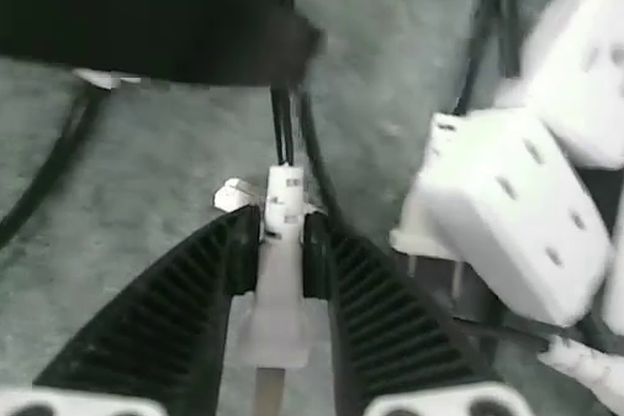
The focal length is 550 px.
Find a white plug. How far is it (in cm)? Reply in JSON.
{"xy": [512, 205], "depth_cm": 12.7}
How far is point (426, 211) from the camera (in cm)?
15.1
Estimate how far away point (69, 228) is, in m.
0.157
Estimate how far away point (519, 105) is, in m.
0.139
